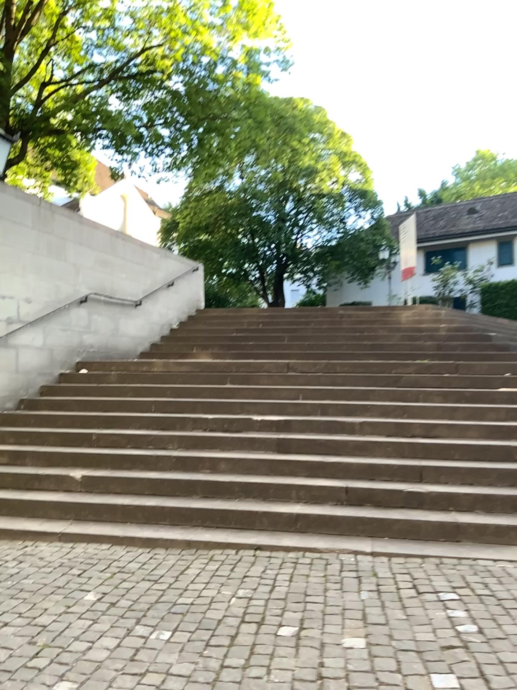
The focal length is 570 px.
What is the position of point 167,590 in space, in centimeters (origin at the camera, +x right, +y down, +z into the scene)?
(-54, 152, 345)

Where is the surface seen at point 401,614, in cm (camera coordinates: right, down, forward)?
(77, 148, 306)

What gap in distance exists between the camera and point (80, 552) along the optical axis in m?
4.15

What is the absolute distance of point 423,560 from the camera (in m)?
3.86

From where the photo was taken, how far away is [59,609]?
321 cm

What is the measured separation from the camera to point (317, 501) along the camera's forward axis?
15.1 feet

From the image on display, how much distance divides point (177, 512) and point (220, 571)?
3.63 ft

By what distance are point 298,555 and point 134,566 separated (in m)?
1.13

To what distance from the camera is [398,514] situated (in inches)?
170

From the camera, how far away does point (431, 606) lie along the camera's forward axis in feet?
10.3

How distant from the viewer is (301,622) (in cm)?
299

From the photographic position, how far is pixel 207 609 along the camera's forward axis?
318 cm

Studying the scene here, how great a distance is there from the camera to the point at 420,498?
14.7ft

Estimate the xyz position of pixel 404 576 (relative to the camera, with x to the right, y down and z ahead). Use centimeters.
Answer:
(92, 150, 359)
